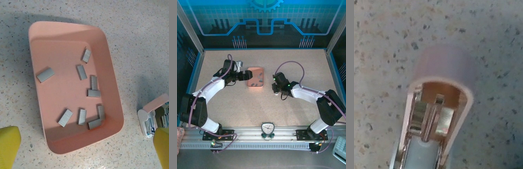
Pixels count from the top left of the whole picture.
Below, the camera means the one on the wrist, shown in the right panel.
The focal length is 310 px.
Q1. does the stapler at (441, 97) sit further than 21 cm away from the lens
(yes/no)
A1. no

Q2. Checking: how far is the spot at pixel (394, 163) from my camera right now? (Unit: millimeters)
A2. 150 mm

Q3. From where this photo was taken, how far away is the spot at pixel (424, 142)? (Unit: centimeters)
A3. 14.3 cm

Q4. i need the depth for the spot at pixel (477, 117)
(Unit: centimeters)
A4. 17.1 cm

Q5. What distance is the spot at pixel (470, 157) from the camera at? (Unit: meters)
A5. 0.167 m

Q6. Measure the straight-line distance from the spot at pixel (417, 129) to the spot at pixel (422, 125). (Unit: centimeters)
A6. 0.5 cm

